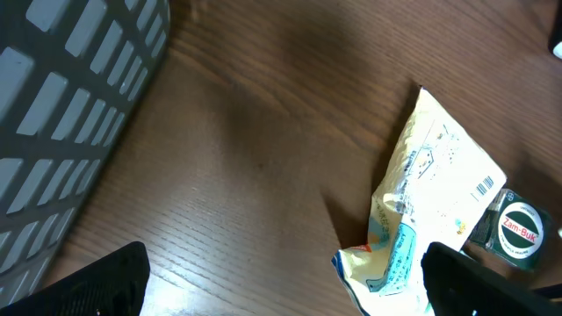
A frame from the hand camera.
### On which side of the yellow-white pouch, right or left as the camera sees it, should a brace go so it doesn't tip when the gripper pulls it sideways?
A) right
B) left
B

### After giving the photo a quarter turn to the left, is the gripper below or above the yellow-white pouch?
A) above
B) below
B

